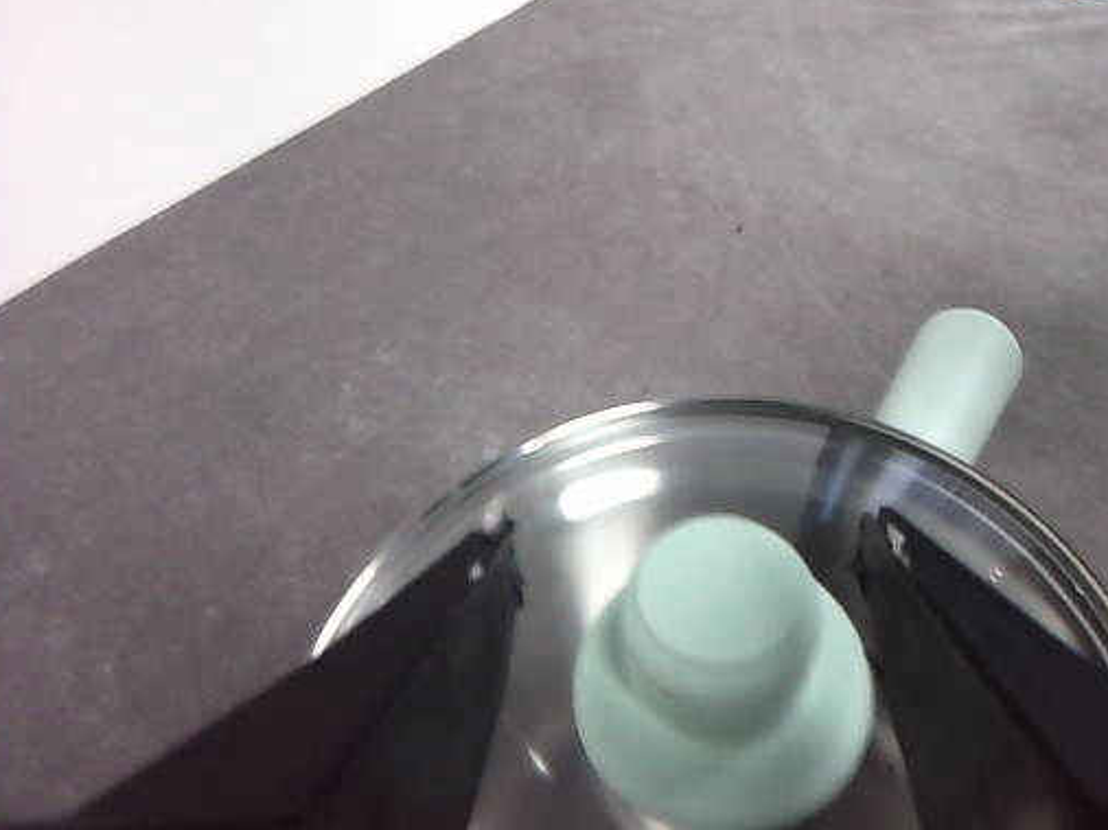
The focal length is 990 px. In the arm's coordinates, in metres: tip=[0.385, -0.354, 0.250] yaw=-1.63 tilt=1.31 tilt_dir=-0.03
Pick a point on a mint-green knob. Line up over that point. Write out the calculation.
Mint-green knob: pixel (721, 682)
Where the gripper would land: (726, 740)
Error right in the picture ≈ 0.001 m
Error up in the picture ≈ 0.004 m
Picture right, in the arm's axes = (cos(yaw), sin(yaw)) = (cos(-1.63), sin(-1.63)) = (-0.059, -0.998)
Picture up, in the arm's axes = (-sin(yaw), cos(yaw)) = (0.998, -0.059)
Move = error right · picture right + error up · picture up = 0.001 · (-0.059, -0.998) + 0.004 · (0.998, -0.059) = (0.004, -0.001) m
Goal = tip + move = (0.385, -0.354) + (0.004, -0.001) = (0.389, -0.355) m
Length of the move = √(0.004² + (-0.001)²) = 0.004 m
Already lined up (within 0.02 m)? 0.004 < 0.02, so yes
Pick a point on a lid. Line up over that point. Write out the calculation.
Lid: pixel (590, 491)
Where the gripper would land: (726, 740)
Error right in the picture ≈ -0.031 m
Error up in the picture ≈ 0.076 m
Picture right, in the arm's axes = (cos(yaw), sin(yaw)) = (cos(-1.63), sin(-1.63)) = (-0.059, -0.998)
Picture up, in the arm's axes = (-sin(yaw), cos(yaw)) = (0.998, -0.059)
Move = error right · picture right + error up · picture up = -0.031 · (-0.059, -0.998) + 0.076 · (0.998, -0.059) = (0.078, 0.026) m
Goal = tip + move = (0.385, -0.354) + (0.078, 0.026) = (0.463, -0.328) m
Length of the move = √(0.078² + 0.026²) = 0.082 m
Already lined up (within 0.02 m)? 0.082 ≥ 0.02, so no
